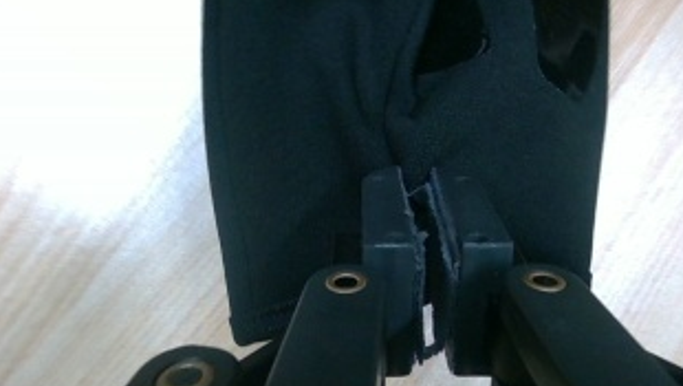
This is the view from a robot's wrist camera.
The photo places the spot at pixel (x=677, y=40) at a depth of 157 mm.
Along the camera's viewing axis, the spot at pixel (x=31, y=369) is 132 mm out.
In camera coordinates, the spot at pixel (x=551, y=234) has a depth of 118 mm.
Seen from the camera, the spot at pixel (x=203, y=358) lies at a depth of 65 mm.
